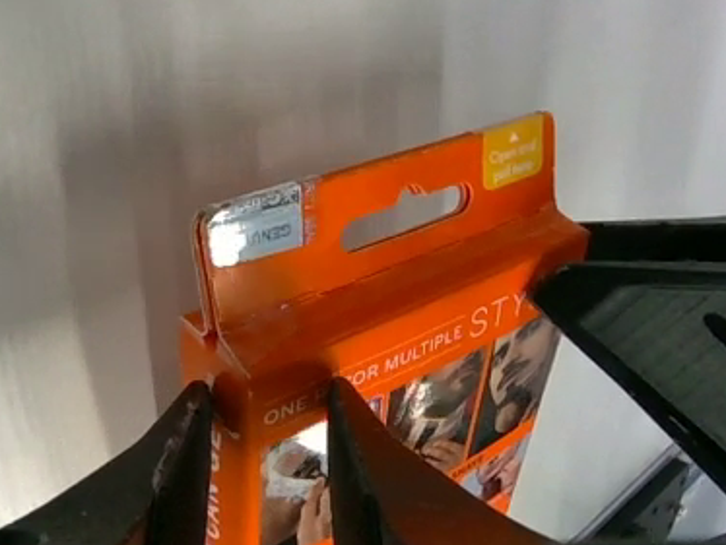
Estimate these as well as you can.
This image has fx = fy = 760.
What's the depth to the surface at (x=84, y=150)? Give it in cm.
14.4
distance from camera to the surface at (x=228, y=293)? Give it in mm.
136
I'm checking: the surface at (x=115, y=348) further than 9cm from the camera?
Yes.
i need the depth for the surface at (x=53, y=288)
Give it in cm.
14.8
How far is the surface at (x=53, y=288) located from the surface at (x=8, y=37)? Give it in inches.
1.9
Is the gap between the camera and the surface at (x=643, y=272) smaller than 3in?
No.
